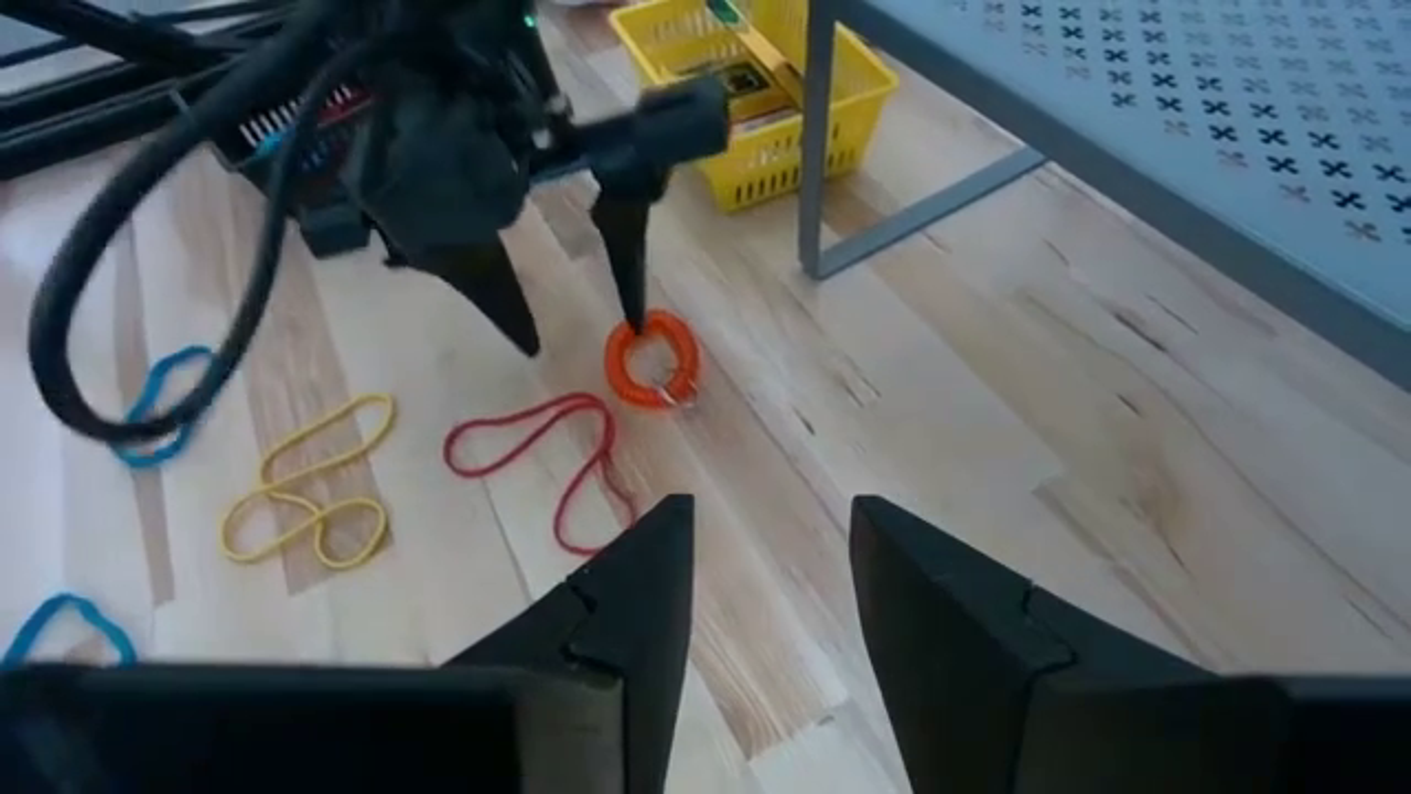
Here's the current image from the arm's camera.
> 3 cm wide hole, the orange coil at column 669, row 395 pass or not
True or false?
False
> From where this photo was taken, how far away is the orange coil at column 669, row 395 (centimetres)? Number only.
33.4
